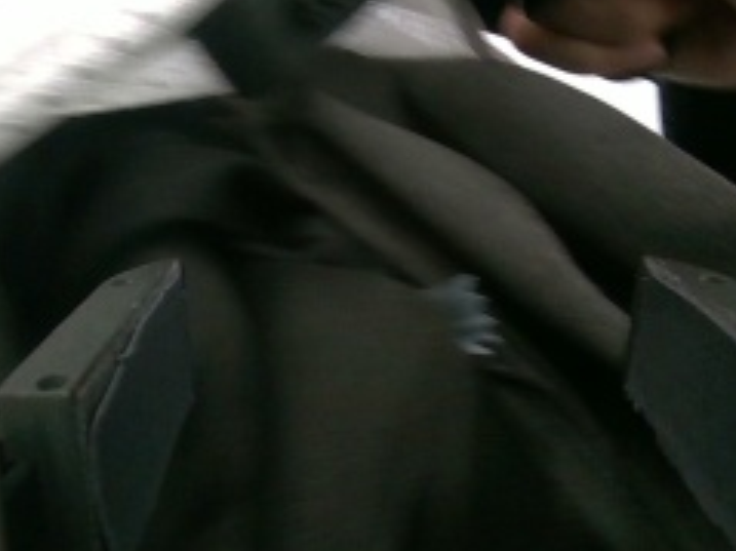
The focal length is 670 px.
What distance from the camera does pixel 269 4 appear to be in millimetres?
155

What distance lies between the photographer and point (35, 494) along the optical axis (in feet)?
0.252

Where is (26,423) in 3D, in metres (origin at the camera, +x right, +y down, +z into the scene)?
(-0.040, 0.017, 0.076)

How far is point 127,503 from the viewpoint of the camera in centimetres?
8.7

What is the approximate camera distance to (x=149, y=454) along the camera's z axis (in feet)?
0.318

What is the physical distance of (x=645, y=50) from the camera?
0.192m

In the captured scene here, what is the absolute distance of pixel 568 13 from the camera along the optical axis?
0.184 meters

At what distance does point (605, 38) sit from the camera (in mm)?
190

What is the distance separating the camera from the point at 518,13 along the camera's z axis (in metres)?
0.194

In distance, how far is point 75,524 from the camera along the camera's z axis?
79 mm
